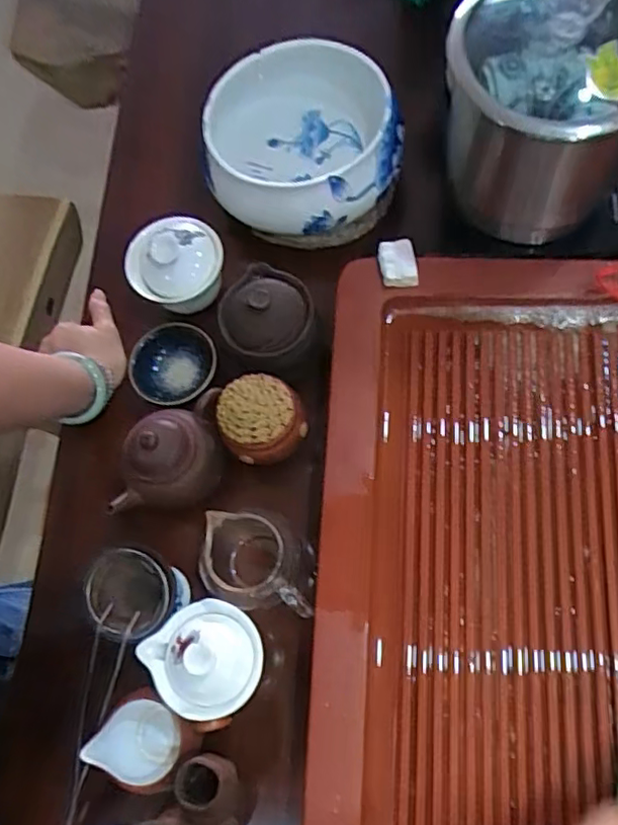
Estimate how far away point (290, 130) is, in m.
0.562
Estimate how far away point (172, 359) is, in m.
0.564
